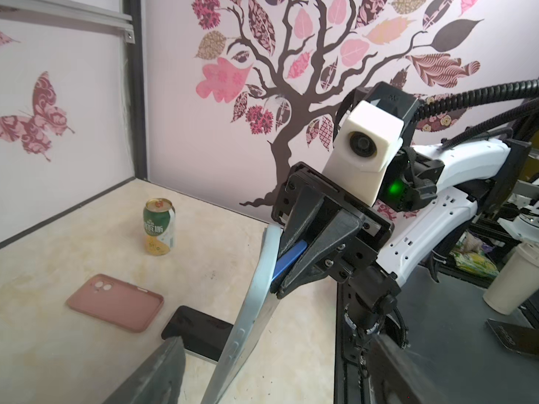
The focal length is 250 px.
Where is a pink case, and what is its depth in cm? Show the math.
Position in the image: (110, 299)
Edge pixels: (79, 288), (155, 316)
Span in pixels = sqrt((155 - 79)^2 + (316 - 288)^2) = 81 px
True span: about 15.8 cm
Distance from the camera = focal length * true span / span in pixels = 250 * 15.8 / 81 = 48.8 cm
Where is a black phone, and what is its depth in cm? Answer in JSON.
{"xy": [203, 332], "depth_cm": 45.1}
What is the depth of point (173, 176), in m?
0.906
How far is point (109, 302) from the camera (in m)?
0.461
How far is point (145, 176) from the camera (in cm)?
91.6
